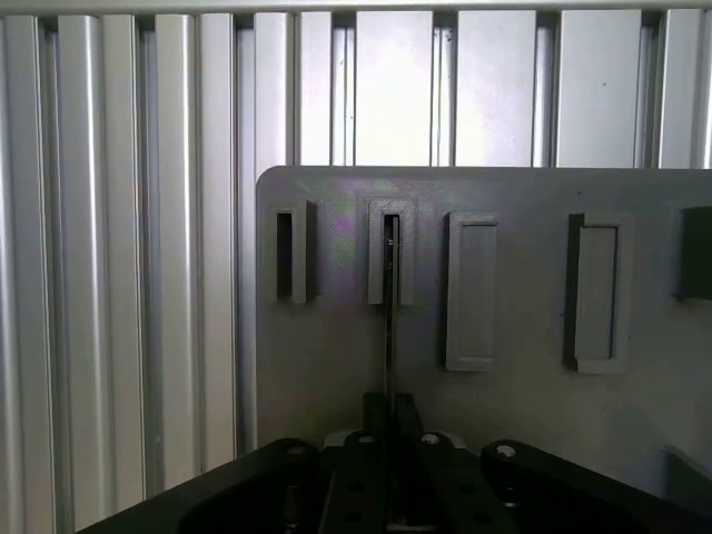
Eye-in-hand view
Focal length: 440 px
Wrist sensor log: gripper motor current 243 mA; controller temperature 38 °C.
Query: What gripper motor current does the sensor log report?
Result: The reported gripper motor current is 243 mA.
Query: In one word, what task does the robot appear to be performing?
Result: Insertion
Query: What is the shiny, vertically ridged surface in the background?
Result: Grooved metal panel
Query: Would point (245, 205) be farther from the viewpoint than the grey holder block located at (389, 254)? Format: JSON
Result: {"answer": true}
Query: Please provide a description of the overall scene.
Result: A flat grey board with several raised rectangular frames stands in front of a silvery, ridged metal surface. Black gripper parts extend from the bottom of the view, with a thin, dark, upright item between them reaching to the slot of one frame. The lighting is brighter at the top and dimmer across the board.
